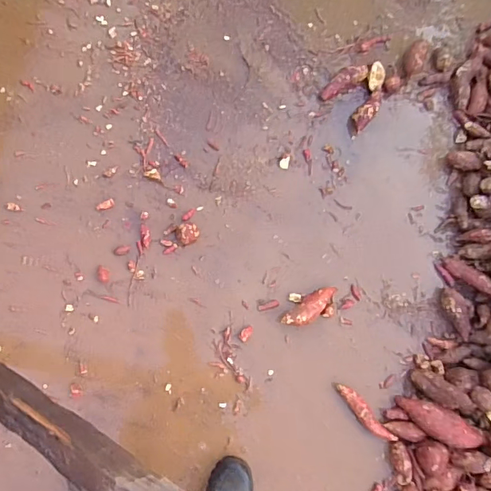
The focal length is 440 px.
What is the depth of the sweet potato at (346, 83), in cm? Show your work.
Opposite edges: (319, 94), (368, 68)
Physical span ≈ 16.8 cm
Span in the image = √((368 − 319)² + (94 − 68)²) = 55 px
Distance from the camera = focal length × physical span / span in the image = 440 × 16.8 / 55 = 134.4 cm
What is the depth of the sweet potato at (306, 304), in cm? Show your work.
Opposite edges: (281, 320), (334, 297)
Physical span ≈ 16.3 cm
Span in the image = √((334 − 281)² + (320 − 297)²) = 58 px
Distance from the camera = focal length × physical span / span in the image = 440 × 16.3 / 58 = 123.7 cm
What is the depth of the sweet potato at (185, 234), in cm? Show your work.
Opposite edges: (174, 234), (199, 234)
Physical span ≈ 6.9 cm
Span in the image = 199 − 174 = 25 px
Distance from the camera = focal length × physical span / span in the image = 440 × 6.9 / 25 = 121.4 cm
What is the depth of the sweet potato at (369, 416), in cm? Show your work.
Opposite edges: (336, 383), (388, 441)
Physical span ≈ 21.4 cm
Span in the image = √((388 − 336)² + (441 − 383)²) = 78 px
Distance from the camera = focal length × physical span / span in the image = 440 × 21.4 / 78 = 120.7 cm
